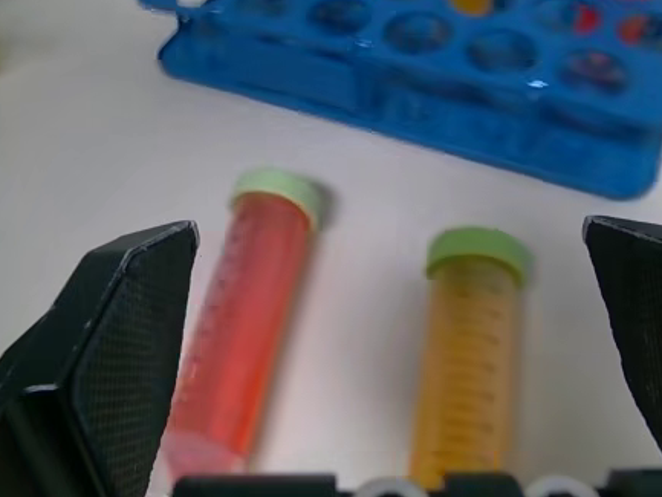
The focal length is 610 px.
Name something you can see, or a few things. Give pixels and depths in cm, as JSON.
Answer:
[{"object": "red tube", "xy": [242, 323], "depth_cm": 20.1}, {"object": "yellow tube", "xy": [471, 344], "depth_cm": 18.6}]

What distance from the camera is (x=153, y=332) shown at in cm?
8.2

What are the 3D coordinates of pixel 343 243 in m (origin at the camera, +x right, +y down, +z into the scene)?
(0.005, -0.002, 0.241)

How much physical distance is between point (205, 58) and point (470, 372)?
206mm

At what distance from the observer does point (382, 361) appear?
213 millimetres

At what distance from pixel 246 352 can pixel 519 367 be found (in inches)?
3.67

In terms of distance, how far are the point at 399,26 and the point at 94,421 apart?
218mm

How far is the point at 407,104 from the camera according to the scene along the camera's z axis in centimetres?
26.8

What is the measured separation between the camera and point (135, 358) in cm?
7.5

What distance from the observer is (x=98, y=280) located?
7.3cm

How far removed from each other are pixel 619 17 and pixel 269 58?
14.5cm

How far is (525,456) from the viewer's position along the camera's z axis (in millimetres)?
193

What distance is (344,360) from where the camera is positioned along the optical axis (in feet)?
0.705

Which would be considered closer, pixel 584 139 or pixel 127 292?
pixel 127 292

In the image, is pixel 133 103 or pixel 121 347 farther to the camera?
pixel 133 103

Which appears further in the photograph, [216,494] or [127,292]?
[127,292]

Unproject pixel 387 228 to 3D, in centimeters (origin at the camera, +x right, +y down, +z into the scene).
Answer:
(2.3, -0.8, 24.3)

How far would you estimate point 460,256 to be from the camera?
198 millimetres
